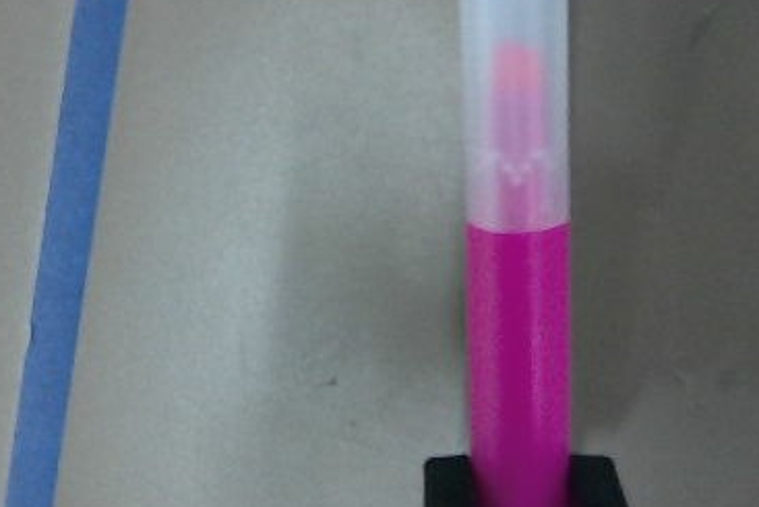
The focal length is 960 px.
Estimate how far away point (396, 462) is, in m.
0.19
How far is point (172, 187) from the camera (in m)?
0.19
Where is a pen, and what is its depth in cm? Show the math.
Pixel: (513, 19)
Endpoints: (469, 324), (570, 321)
Size in the image = √((570 − 469)² + (324 − 321)²) = 101 px
Real size ≈ 1.6 cm
Distance from the camera = focal length × real size ÷ size in the image = 960 × 1.6 ÷ 101 = 15.2 cm
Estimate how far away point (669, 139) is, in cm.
17.9
